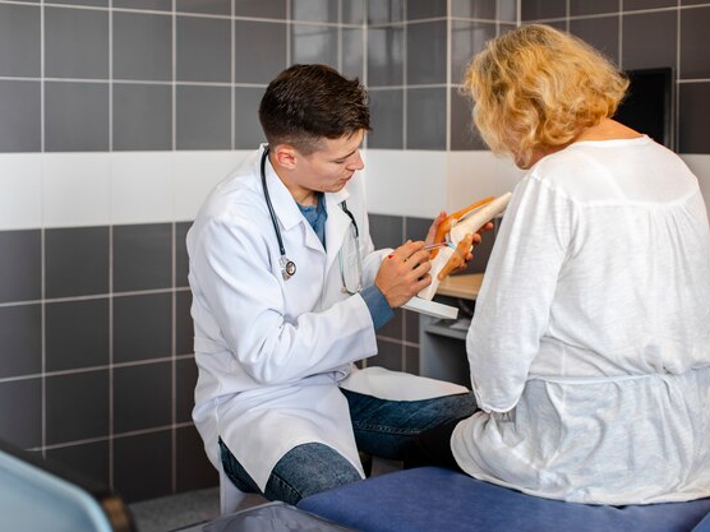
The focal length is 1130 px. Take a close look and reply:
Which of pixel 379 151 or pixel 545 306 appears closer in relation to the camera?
pixel 545 306

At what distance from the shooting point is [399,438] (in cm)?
267

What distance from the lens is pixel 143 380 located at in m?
4.06

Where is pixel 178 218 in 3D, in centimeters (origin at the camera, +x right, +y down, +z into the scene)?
(-64, -17, 407)

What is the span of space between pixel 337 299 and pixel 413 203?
63.5 inches

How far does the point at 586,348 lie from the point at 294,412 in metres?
0.77

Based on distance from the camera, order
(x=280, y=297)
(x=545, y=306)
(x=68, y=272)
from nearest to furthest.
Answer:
(x=545, y=306), (x=280, y=297), (x=68, y=272)

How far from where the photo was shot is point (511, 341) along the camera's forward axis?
201cm

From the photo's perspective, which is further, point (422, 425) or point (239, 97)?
point (239, 97)

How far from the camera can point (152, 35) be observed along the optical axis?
12.9ft

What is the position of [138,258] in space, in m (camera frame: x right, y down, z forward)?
(-0.77, -0.03, 3.99)

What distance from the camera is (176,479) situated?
4192 mm

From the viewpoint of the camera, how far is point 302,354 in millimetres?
2460

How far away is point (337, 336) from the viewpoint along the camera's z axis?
2.50m

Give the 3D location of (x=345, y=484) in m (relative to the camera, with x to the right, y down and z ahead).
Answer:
(-0.02, 0.44, 2.29)

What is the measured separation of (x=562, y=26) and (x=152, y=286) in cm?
178

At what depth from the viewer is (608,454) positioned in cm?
206

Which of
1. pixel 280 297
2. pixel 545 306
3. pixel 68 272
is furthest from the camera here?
pixel 68 272

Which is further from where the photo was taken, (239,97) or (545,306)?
(239,97)

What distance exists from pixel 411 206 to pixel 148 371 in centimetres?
116

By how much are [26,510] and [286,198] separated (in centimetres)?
144

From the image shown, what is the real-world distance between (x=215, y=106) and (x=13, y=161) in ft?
2.54

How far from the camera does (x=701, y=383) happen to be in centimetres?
212
